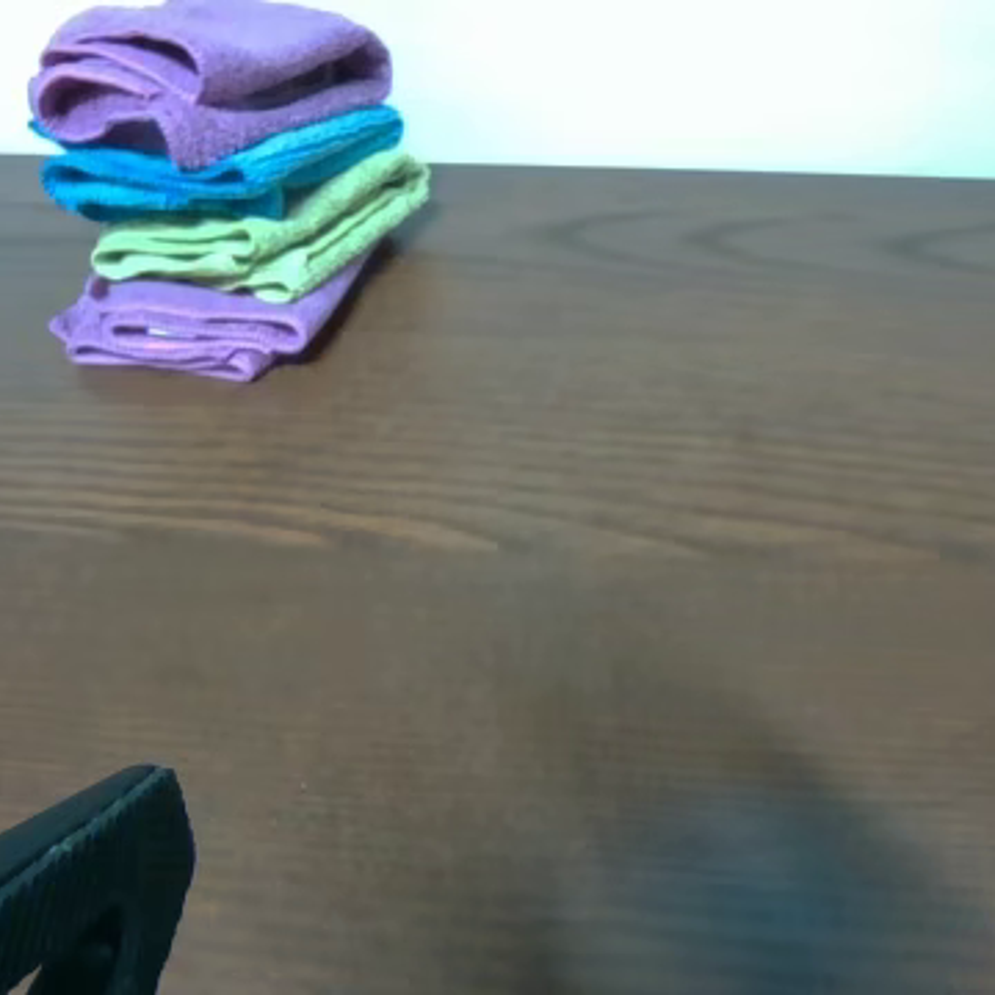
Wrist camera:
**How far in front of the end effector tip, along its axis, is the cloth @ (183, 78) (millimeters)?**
329

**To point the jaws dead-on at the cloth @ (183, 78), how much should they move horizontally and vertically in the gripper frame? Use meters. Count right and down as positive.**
-0.167, -0.066

